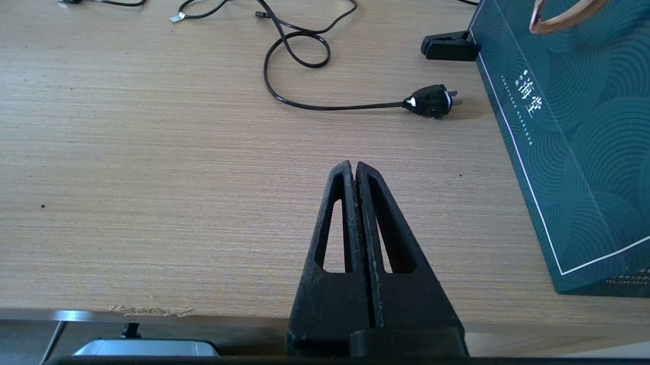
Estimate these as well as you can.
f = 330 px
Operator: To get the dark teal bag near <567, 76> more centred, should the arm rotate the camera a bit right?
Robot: Yes
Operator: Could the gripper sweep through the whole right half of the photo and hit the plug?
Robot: Yes
